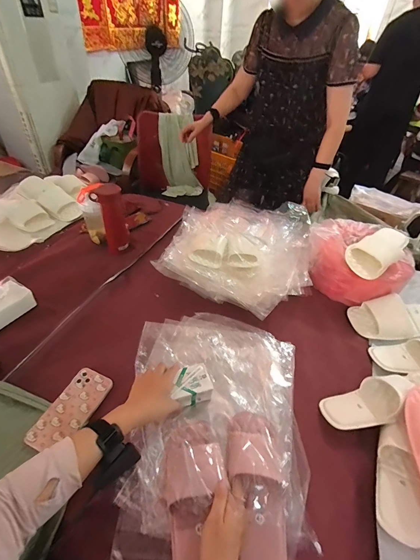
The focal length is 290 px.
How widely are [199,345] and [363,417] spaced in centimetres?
36.1

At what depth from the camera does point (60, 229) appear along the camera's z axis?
101.0 centimetres

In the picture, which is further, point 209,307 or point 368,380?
point 209,307

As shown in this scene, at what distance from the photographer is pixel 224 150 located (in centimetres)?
259.3

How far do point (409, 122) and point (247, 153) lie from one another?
55.56 inches

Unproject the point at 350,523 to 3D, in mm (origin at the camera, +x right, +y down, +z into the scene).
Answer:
(220, 382, 456)

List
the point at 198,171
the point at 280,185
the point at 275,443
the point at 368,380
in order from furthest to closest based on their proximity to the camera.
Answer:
the point at 198,171 > the point at 280,185 > the point at 368,380 > the point at 275,443

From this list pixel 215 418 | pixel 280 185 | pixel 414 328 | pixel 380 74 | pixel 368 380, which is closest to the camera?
pixel 215 418

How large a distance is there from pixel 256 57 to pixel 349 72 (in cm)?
36.0

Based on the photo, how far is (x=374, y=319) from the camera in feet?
2.444

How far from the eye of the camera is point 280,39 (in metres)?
0.975

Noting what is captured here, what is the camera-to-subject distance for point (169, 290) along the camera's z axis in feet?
2.673

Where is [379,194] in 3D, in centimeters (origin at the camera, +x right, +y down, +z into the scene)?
(77.6, -39.1, 132.2)

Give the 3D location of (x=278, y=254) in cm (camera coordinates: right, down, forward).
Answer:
(18.7, -7.1, 79.1)

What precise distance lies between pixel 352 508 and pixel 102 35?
3018 millimetres

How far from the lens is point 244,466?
0.458 metres

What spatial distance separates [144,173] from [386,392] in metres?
1.568

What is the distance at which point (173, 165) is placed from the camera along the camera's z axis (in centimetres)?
167.7

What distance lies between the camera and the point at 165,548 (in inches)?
17.07

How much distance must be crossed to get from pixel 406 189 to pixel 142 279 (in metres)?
2.086

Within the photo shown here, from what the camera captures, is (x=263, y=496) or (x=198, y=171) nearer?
(x=263, y=496)

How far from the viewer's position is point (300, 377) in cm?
64.8

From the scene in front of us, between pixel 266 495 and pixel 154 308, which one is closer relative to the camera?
pixel 266 495
